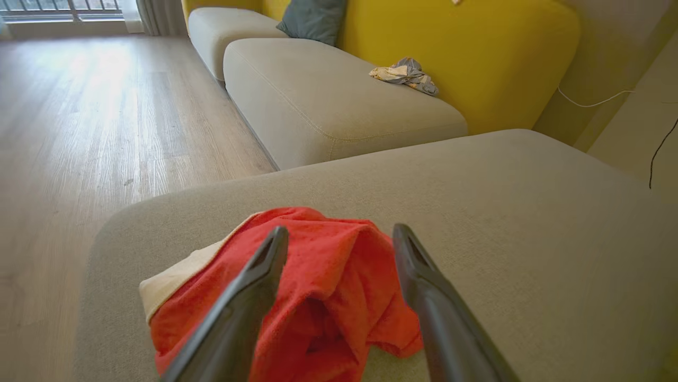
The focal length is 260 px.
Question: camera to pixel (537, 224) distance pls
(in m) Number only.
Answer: 0.39

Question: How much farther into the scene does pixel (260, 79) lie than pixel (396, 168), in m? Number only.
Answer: 0.42

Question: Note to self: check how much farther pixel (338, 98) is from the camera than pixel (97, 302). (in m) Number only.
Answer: 0.46

